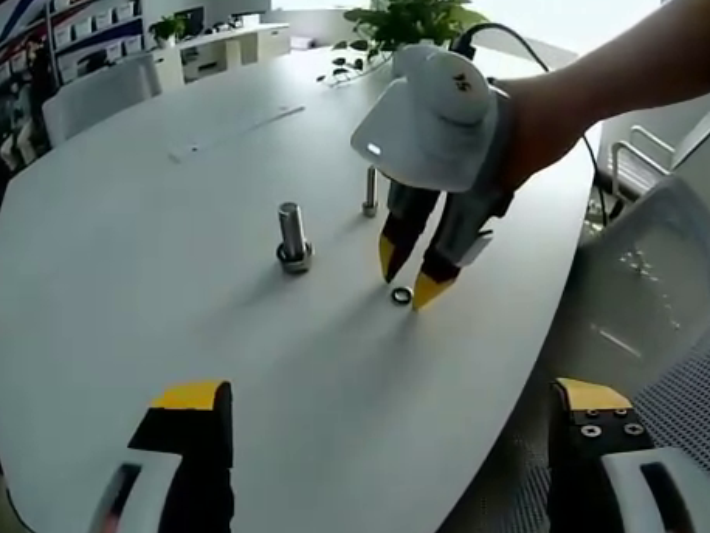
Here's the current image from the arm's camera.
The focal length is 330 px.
- Which one is deeper in the image, the surface at <134, 154> or the surface at <276, 431>? Answer in JSON.
- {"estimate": "surface at <134, 154>"}
- depth from camera for the surface at <242, 318>
In mm, please. Answer in JSON.
- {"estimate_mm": 270}
- How far is it from the surface at <276, 431> over to the surface at <371, 482>, in mm? Answer in JSON.
- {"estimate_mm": 72}
- In this photo, does the surface at <332, 199> lie less than 300 mm from the point the shot was taken from? Answer in JSON.
- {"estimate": false}
- Camera distance of the surface at <231, 90>, in mm? Answer in JSON.
- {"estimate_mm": 764}
